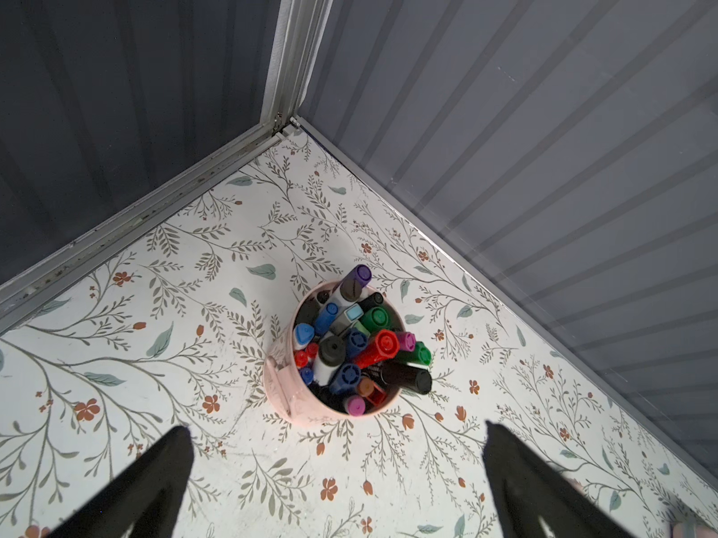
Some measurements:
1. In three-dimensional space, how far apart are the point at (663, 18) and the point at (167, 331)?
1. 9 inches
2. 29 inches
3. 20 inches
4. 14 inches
3
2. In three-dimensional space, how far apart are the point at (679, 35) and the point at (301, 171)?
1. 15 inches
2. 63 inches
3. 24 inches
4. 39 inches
1
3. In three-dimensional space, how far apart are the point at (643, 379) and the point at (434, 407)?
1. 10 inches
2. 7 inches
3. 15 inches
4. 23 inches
3
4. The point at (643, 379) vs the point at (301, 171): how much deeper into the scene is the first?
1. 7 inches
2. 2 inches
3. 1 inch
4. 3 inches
4
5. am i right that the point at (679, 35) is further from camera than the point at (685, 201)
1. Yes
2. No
2
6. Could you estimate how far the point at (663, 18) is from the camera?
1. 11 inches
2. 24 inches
1
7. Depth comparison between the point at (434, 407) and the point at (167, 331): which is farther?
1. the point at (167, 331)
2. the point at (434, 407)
2
